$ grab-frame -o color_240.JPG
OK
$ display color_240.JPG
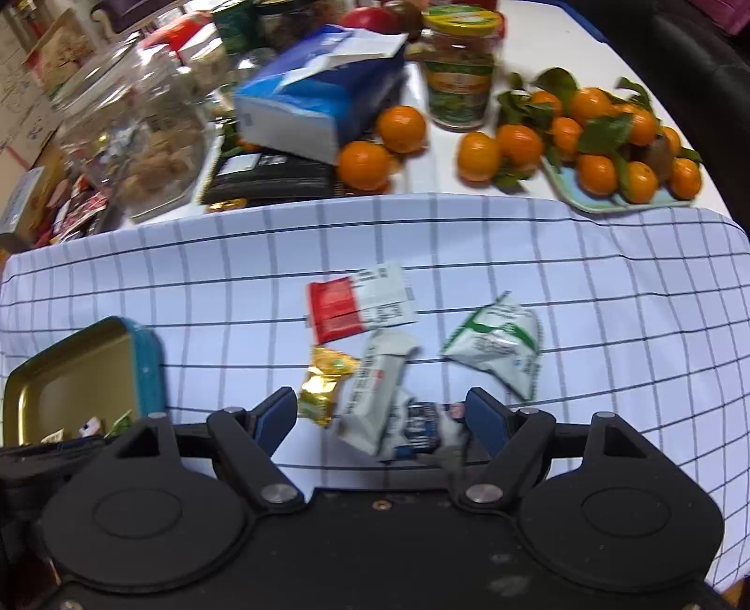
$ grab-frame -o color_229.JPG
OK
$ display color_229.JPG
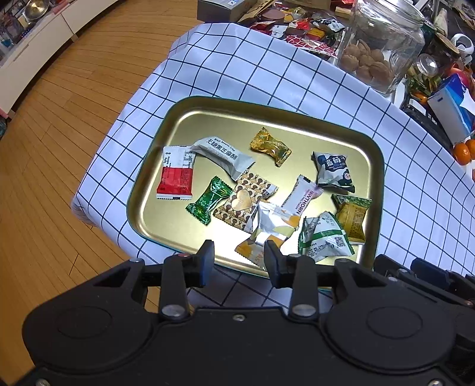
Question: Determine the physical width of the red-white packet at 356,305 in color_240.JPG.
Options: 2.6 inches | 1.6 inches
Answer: 1.6 inches

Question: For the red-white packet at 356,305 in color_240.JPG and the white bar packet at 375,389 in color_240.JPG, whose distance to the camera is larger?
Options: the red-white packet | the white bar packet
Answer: the red-white packet

